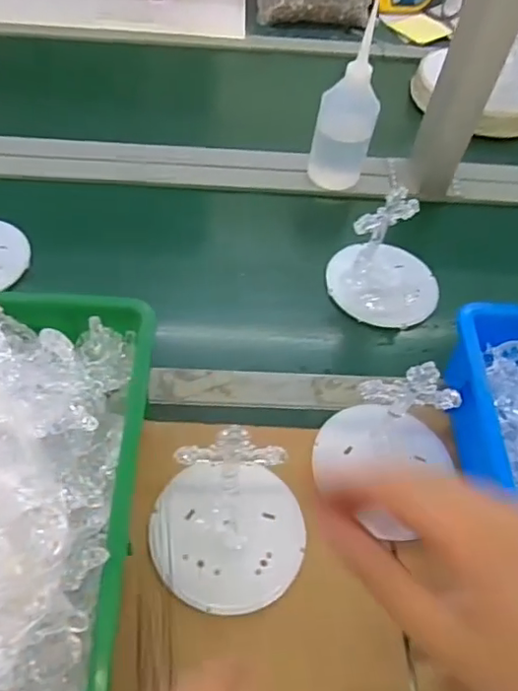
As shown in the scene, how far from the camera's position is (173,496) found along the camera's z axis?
0.499m

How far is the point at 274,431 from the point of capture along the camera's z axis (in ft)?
1.795

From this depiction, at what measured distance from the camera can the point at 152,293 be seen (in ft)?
3.403

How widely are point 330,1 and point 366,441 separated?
35.24 inches

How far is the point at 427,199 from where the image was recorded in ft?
2.673

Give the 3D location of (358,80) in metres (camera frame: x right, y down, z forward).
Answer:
(0.119, -0.319, 0.705)

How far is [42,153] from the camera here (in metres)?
0.899

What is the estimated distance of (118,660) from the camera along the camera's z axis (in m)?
0.435

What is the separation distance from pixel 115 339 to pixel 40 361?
0.077m

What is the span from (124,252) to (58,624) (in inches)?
28.94

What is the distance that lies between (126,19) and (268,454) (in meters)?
0.977

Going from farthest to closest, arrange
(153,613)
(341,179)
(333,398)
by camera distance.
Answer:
(341,179)
(333,398)
(153,613)

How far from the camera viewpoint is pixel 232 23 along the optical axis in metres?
1.083

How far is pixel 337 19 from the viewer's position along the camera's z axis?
1105 millimetres

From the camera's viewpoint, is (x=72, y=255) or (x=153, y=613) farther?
(x=72, y=255)

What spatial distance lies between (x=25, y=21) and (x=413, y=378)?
101.1 centimetres

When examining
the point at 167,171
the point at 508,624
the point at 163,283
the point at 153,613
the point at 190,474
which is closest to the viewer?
the point at 508,624

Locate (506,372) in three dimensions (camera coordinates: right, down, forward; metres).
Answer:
(0.222, 0.024, 0.534)

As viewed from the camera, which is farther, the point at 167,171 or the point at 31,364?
the point at 167,171

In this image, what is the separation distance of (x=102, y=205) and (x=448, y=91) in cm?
56.6

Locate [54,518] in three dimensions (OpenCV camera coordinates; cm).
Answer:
(-12.4, 10.5, 34.2)

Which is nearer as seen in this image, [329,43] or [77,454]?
[77,454]

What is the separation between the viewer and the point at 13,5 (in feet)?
3.439
